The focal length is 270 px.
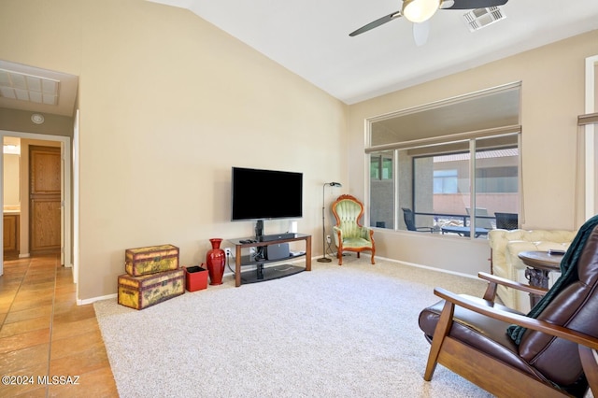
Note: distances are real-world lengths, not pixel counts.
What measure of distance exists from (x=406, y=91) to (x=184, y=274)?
4.65m

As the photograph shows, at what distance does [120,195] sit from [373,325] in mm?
3149

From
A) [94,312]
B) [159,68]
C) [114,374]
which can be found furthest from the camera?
[159,68]

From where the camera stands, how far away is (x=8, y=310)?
2832 millimetres

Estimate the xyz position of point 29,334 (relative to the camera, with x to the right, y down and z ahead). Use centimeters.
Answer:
(-237, 119, 239)

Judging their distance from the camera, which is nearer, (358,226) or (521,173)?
(521,173)

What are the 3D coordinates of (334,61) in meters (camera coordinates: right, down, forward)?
(0.57, -2.23, 4.40)

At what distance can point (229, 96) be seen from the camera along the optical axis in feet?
13.5

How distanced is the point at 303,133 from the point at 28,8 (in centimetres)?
369

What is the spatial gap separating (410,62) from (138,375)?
4.93 metres

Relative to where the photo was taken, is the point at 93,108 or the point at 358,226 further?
the point at 358,226

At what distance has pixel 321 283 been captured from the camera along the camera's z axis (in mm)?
3801

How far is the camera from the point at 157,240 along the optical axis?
349 cm

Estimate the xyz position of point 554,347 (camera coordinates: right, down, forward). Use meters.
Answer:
(1.22, 0.71, 1.30)

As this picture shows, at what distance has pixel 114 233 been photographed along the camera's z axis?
3201 mm

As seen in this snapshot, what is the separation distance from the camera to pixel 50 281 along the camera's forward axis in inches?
149

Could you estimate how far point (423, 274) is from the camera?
4.25m

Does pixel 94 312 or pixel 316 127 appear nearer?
pixel 94 312

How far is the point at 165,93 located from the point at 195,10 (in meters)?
1.24

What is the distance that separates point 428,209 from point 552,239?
178 centimetres

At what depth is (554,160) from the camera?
342cm

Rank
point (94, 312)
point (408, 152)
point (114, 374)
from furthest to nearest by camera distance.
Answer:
point (408, 152), point (94, 312), point (114, 374)

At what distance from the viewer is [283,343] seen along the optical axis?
224 centimetres
